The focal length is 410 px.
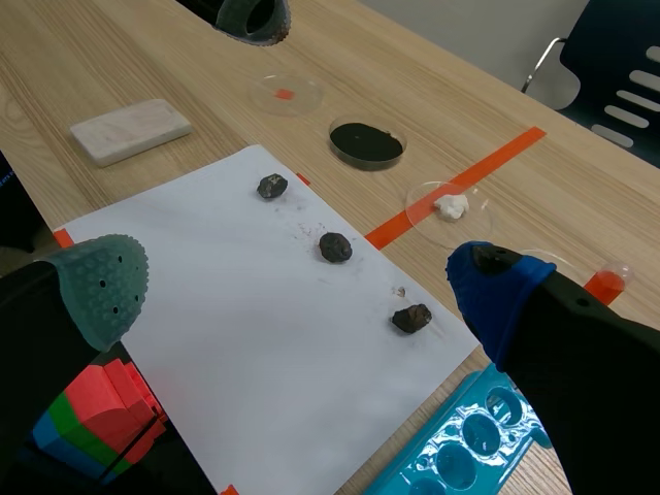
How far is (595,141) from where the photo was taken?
530mm

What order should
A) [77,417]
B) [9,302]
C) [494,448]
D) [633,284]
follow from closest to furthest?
[9,302], [77,417], [494,448], [633,284]

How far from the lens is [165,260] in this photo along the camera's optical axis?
13.08 inches

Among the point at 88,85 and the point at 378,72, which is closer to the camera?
the point at 88,85

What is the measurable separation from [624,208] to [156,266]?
1.615 ft

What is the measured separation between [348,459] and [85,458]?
150mm

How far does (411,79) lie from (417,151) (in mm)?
160

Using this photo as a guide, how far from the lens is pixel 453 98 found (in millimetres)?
551

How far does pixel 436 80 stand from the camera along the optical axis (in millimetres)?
574

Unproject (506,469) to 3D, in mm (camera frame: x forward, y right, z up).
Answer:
(252, 107, -142)

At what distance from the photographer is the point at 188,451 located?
0.25 metres

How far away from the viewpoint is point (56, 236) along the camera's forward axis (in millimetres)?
335

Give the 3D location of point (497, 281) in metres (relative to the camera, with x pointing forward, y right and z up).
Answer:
(0.095, 0.038, -0.008)

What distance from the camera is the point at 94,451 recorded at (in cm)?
21.6

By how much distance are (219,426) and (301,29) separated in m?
0.58

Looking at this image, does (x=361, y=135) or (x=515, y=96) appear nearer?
(x=361, y=135)

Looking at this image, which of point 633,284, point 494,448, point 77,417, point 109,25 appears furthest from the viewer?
point 109,25

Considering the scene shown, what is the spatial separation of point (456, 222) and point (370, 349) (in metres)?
0.17

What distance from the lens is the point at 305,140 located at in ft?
1.48

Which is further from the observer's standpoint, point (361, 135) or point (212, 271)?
point (361, 135)

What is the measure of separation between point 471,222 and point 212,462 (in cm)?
30.9

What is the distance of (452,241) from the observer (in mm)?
386

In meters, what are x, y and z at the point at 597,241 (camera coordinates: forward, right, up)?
(0.412, 0.269, 0.004)
